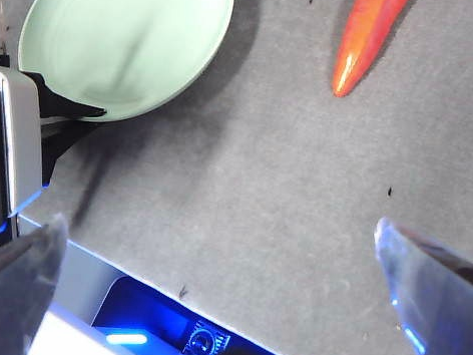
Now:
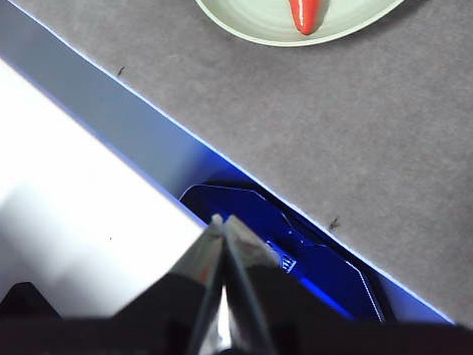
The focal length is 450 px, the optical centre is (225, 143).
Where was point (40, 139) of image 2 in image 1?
out of view
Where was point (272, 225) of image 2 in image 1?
hidden
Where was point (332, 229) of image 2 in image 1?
[181, 296]
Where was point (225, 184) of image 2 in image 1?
hidden
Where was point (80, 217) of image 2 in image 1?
out of view
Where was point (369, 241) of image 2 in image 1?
[214, 301]
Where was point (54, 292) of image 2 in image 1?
out of view
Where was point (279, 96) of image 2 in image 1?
[123, 182]
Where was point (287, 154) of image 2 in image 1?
[135, 234]
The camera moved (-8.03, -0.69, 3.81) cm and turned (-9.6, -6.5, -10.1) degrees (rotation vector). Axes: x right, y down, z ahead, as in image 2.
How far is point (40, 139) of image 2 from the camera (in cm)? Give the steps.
In image 1: out of view, so can't triangulate
Estimated depth ≈ 41.0 cm
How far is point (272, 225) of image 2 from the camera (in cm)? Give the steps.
In image 1: hidden, so can't triangulate
Estimated depth ≈ 93.0 cm
